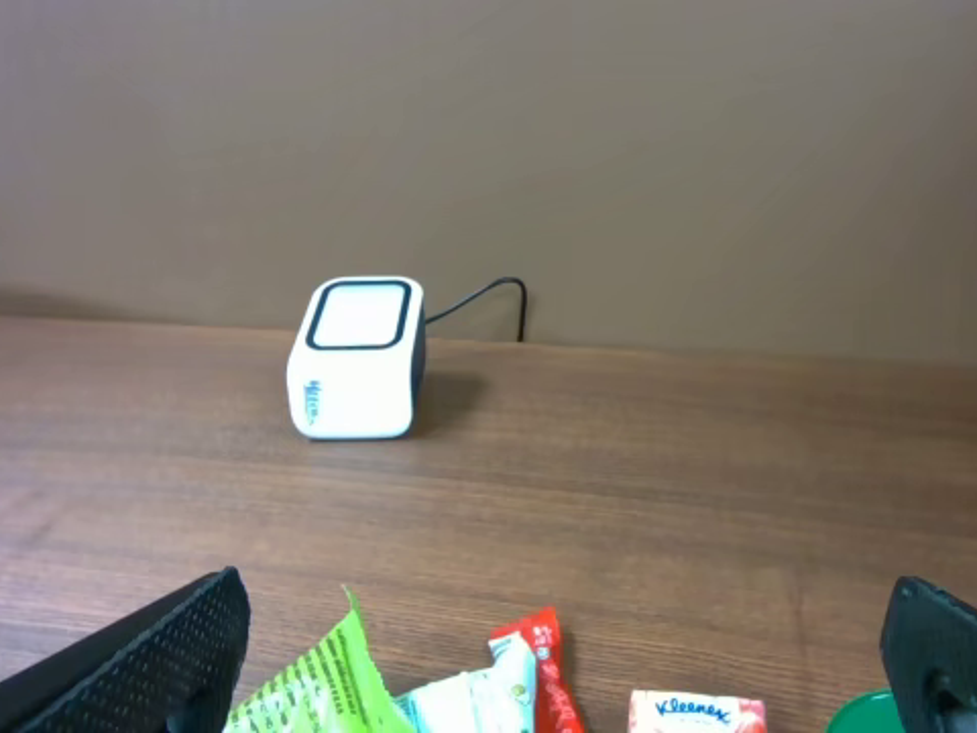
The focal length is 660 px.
Input: need to line up on the green snack bag located at x=324, y=699, how much each way
A rough figure will do.
Output: Correction is 9 centimeters to the left and 15 centimeters down.
Input: need to line up on the red wrapper located at x=538, y=628, how much each way
A rough figure will do.
Output: Correction is 1 centimeter to the left and 16 centimeters down.
Input: Along the approach direction, how far is the red wrapper located at x=538, y=628 past the fingertips? A rough figure will do.
Output: Approx. 15 centimeters.
Input: How far forward is the green snack bag located at x=324, y=699, measured from the fingertips along where the gripper points? A rough figure will do.
Output: The green snack bag located at x=324, y=699: 10 centimeters.
